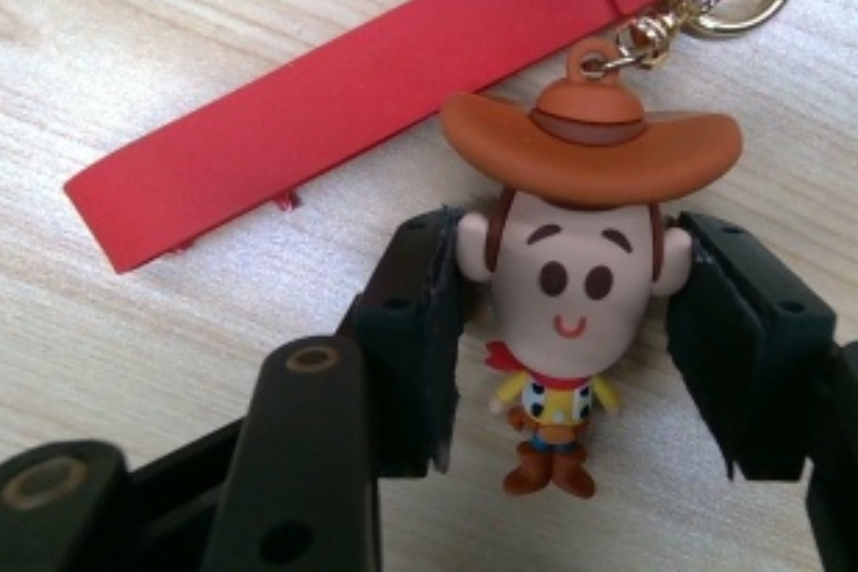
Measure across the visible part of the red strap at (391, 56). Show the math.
Actual span ≈ 1.6 cm
Opposite edges: (373, 21), (422, 117)
Span in pixels = √((422 − 373)² + (117 − 21)²) = 108 px
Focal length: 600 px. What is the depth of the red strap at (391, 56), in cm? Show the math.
Distance from the camera = focal length × actual span / span in pixels = 600 × 1.6 / 108 = 8.9 cm
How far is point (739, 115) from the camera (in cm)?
10.3
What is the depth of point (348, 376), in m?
0.065
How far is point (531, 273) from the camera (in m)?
0.079
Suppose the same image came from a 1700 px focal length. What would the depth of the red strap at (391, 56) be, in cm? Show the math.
Distance from the camera = focal length × actual span / span in pixels = 1700 × 1.6 / 108 = 25.2 cm
